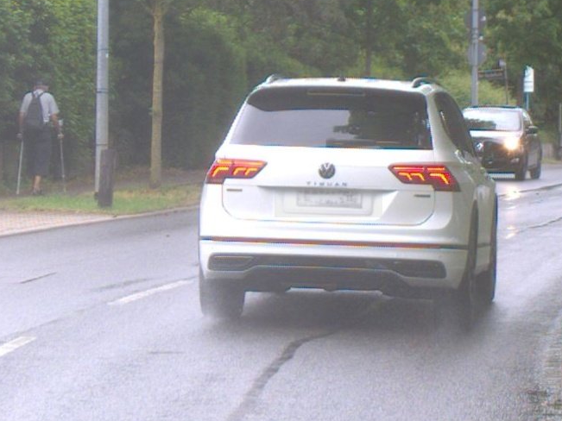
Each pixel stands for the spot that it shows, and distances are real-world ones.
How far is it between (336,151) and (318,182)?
221 mm

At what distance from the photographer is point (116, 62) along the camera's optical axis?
155ft

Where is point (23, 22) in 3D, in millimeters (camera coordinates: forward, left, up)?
(41880, 3652, 2650)

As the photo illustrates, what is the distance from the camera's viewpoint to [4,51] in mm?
41373

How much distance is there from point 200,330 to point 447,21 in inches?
2014

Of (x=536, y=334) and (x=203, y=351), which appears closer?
(x=203, y=351)

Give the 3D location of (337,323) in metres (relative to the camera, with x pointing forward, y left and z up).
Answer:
(20.00, -0.37, -0.76)

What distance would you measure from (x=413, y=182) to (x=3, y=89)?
23.5 meters

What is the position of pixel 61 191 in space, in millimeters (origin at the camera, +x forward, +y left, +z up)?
(39193, 2909, 241)

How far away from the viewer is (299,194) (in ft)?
61.2

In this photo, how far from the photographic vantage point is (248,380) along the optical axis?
15713mm

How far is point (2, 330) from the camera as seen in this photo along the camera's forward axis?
1854 centimetres

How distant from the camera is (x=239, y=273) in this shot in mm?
18606

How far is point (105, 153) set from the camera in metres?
47.0

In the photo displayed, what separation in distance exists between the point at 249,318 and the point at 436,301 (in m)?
1.33

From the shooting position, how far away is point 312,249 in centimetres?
1857

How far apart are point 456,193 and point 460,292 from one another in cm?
63

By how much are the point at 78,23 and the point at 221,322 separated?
26215 millimetres

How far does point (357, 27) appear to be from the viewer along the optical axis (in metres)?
56.0
